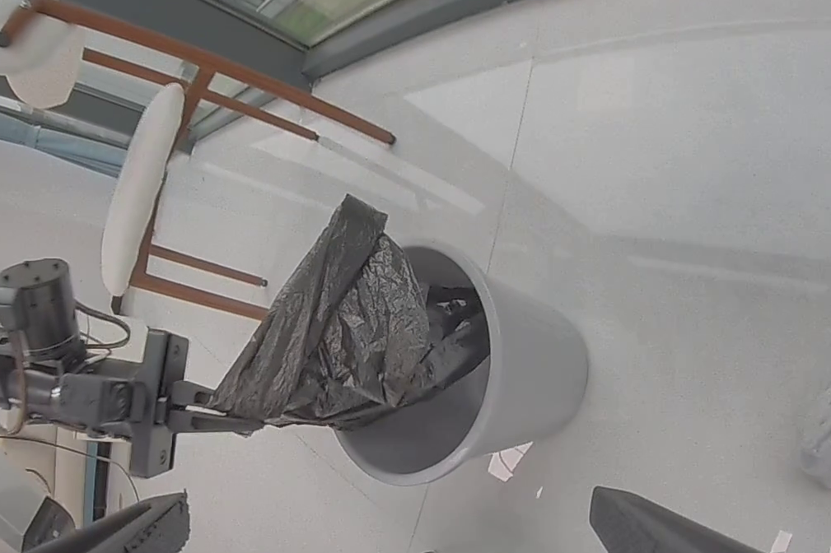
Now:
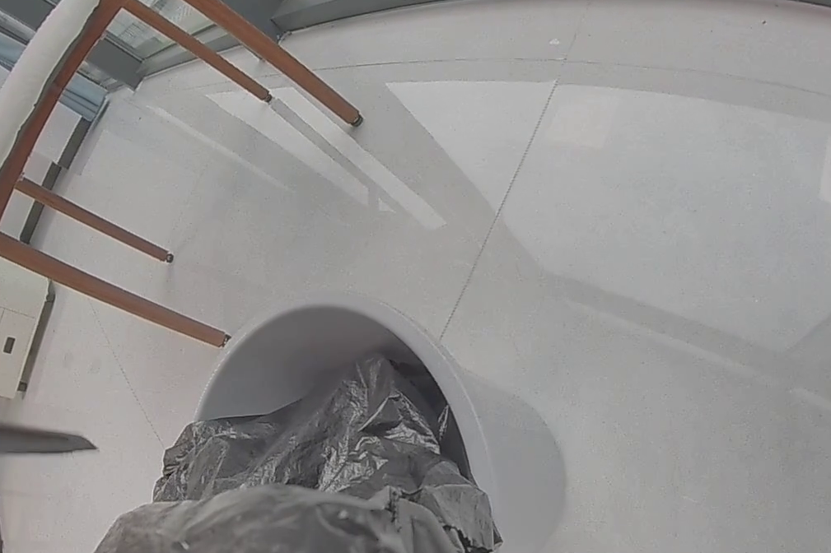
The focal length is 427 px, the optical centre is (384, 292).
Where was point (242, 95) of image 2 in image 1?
[290, 138]
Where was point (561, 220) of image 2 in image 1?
[550, 176]
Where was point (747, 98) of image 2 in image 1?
[667, 47]
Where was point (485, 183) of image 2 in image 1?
[494, 164]
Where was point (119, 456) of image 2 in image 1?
[251, 453]
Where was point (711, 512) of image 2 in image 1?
[696, 351]
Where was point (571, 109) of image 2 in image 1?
[543, 93]
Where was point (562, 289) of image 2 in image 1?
[560, 224]
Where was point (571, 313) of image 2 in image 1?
[570, 239]
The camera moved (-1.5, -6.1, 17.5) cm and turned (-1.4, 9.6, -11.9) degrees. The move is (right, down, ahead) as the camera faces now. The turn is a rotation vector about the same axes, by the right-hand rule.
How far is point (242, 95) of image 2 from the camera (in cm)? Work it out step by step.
Match in image 1: (290, 138)
Lens distortion: too large to triangulate
Depth by eye: about 96.2 cm
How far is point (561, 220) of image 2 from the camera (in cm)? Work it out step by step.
Match in image 1: (550, 176)
Lens distortion: too large to triangulate
Depth by eye: about 41.4 cm
